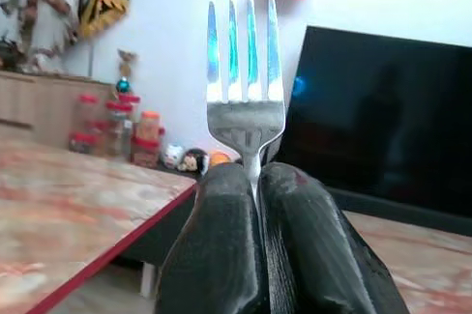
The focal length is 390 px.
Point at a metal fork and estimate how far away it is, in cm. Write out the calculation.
Pixel: (249, 125)
Endpoints: (207, 101), (283, 95)
Apparent span = sqrt((283 - 207)^2 + (101 - 95)^2) = 76 px
Actual span: about 2.2 cm
Distance = focal length * actual span / apparent span = 390 * 2.2 / 76 = 11.3 cm
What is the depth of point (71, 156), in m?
0.936
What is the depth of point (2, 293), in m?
0.338
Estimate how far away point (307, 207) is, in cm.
7.0
